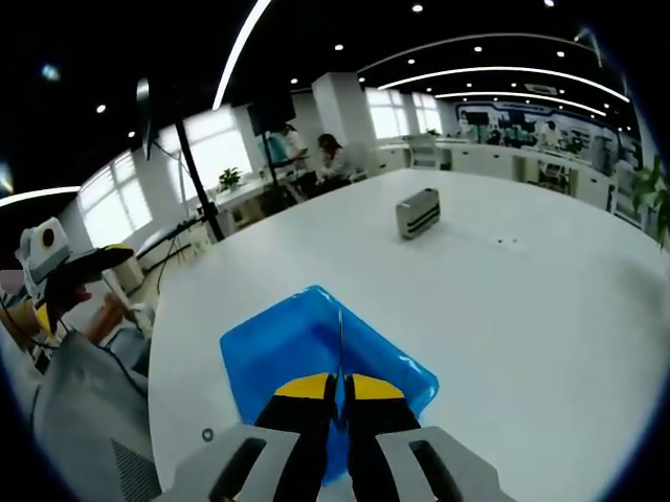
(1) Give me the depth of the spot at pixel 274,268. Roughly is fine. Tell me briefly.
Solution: Looks like 405 mm.
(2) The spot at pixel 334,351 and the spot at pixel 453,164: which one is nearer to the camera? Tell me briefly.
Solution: Should be the spot at pixel 334,351.
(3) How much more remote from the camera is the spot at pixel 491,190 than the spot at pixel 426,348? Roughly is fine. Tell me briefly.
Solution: 349 mm, approximately.
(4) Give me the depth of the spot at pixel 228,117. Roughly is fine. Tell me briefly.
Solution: Depth: 3142 mm.
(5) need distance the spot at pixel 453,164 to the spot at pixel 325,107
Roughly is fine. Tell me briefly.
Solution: Roughly 2669 mm.
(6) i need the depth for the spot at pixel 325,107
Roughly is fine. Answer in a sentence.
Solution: It's 3308 mm away.
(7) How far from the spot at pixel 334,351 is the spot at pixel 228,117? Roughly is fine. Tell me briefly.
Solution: approx 4684 mm
